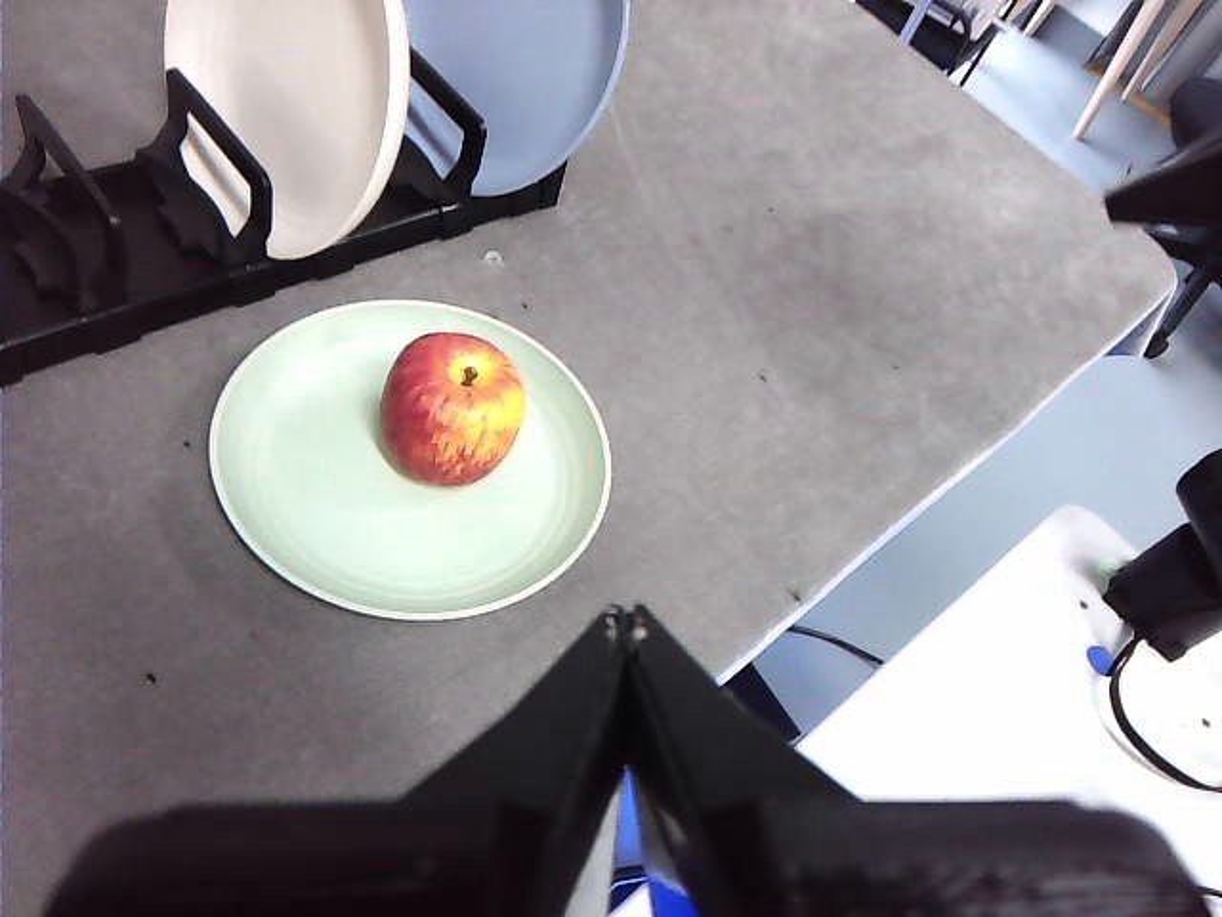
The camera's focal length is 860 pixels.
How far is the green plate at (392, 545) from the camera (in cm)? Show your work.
Actual size ~ 19.8 cm
Opposite edges: (210, 460), (608, 460)
Size in the image = 608 - 210 = 398 px
Distance from the camera = focal length * actual size / size in the image = 860 * 19.8 / 398 = 42.8 cm
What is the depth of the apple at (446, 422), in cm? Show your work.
Actual size ~ 7.7 cm
Opposite edges: (427, 480), (475, 336)
Size in the image = sqrt((475 - 427)**2 + (480 - 336)**2) = 152 px
Distance from the camera = focal length * actual size / size in the image = 860 * 7.7 / 152 = 43.6 cm
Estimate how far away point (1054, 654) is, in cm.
51.3
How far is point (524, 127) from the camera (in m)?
0.558
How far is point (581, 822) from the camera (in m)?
0.088
